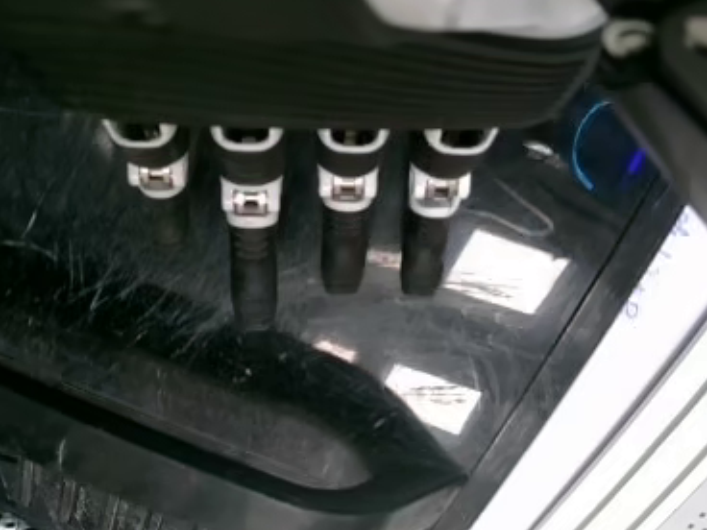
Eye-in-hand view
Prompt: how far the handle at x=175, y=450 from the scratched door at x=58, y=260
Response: 69 mm.

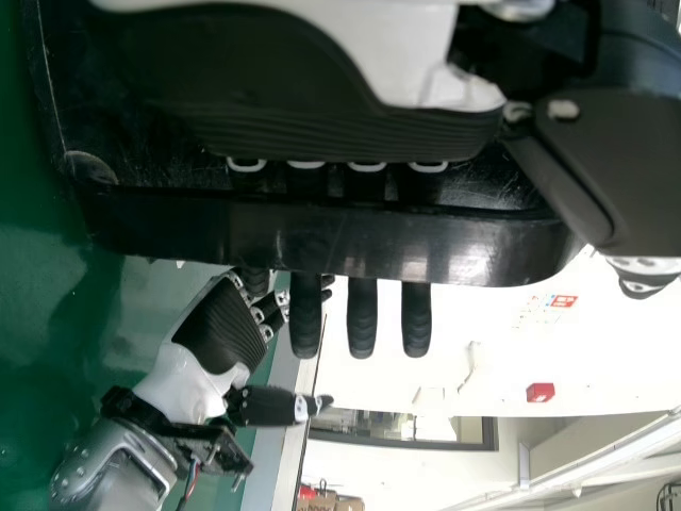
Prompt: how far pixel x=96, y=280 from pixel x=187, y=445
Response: 117 mm.

